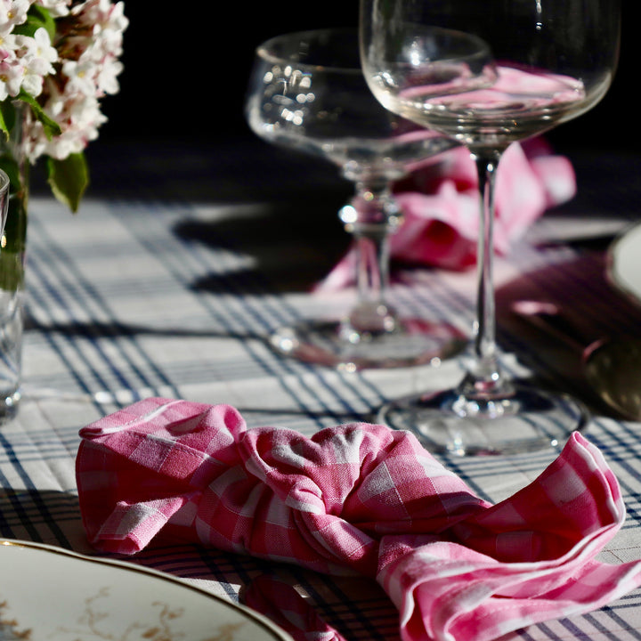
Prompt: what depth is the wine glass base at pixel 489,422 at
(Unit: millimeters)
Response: roughly 593 millimeters

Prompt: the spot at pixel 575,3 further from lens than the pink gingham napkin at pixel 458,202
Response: no

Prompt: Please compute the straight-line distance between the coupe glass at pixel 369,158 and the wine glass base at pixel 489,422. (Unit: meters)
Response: roughly 0.133 meters

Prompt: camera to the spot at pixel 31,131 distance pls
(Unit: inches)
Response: roughly 22.5 inches

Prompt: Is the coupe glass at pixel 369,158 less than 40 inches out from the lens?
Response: yes

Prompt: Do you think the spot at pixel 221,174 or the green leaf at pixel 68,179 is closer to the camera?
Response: the green leaf at pixel 68,179

